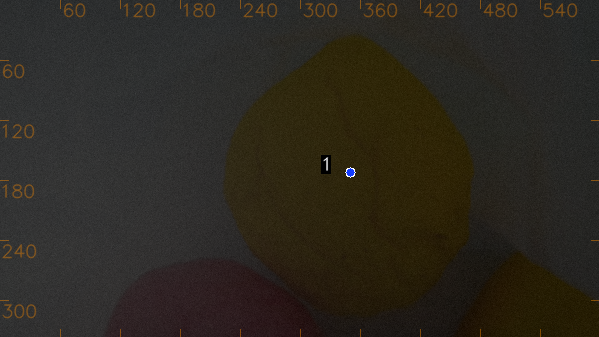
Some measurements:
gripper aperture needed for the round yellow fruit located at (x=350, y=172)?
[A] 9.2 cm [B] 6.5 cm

B

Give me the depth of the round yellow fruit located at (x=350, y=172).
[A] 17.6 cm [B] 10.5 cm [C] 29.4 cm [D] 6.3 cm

B

